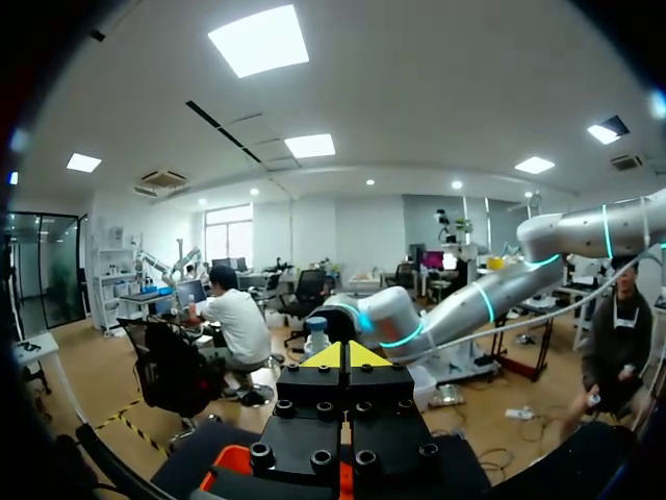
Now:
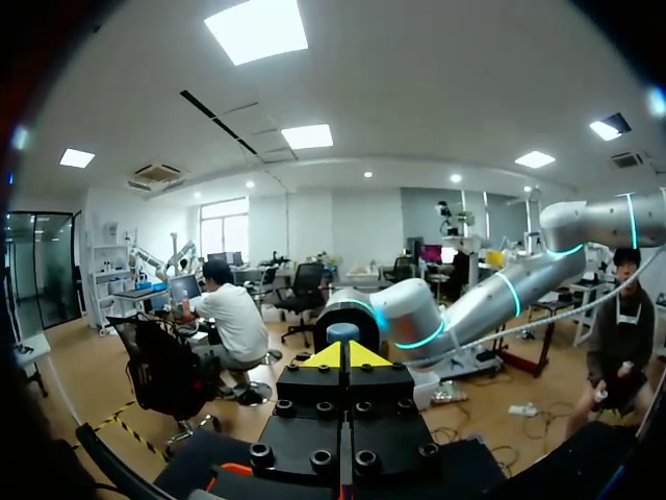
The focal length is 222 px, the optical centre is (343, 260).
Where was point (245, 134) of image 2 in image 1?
[249, 143]
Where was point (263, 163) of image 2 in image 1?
[267, 171]
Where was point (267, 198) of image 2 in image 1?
[271, 205]
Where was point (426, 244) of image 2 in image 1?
[428, 250]
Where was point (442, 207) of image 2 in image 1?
[441, 215]
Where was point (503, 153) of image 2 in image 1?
[503, 160]
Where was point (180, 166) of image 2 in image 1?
[186, 173]
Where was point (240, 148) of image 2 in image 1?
[245, 156]
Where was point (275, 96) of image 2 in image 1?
[278, 107]
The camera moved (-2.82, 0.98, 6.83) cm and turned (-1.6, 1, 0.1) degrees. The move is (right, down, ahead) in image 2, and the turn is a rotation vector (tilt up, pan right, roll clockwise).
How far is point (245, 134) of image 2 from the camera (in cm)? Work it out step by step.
In image 1: (249, 143)
Lens distortion: too large to triangulate
Depth by eye ≈ 223.6 cm
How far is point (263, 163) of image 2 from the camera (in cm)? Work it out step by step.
In image 1: (267, 171)
Lens distortion: too large to triangulate
Depth by eye ≈ 325.0 cm
